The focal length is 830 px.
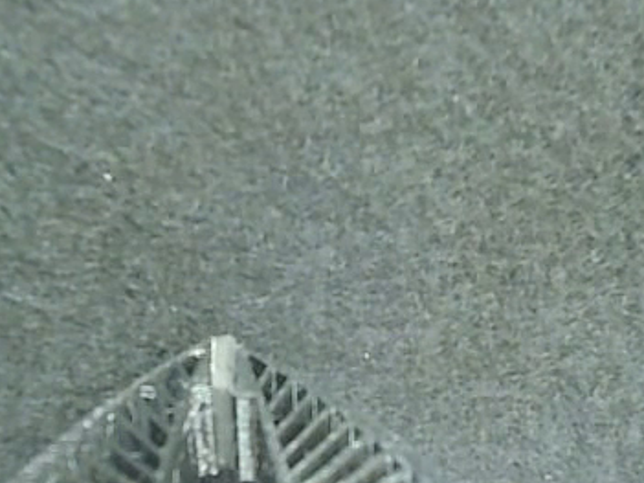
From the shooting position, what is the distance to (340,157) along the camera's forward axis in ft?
0.54

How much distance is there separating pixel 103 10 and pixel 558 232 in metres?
0.10

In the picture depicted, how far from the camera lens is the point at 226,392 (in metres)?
0.12

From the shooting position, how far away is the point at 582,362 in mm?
176

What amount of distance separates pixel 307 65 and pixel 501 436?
86 mm

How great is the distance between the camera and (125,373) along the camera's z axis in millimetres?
147

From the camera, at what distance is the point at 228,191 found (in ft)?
0.52

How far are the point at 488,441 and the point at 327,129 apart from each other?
73 mm

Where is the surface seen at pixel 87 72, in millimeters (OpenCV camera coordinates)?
(-42, -30, 150)

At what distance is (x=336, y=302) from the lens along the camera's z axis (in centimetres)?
16.8

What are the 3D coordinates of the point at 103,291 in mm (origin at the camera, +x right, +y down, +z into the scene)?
(-39, 9, 149)

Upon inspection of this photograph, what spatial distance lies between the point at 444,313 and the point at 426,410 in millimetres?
21

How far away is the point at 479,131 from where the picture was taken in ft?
0.56

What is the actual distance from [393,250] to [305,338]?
0.99 inches

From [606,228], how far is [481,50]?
0.05 m

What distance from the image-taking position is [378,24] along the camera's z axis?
0.534 feet

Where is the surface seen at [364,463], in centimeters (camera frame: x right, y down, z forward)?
(0.5, 2.7, 10.3)

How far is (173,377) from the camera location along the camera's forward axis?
127 mm
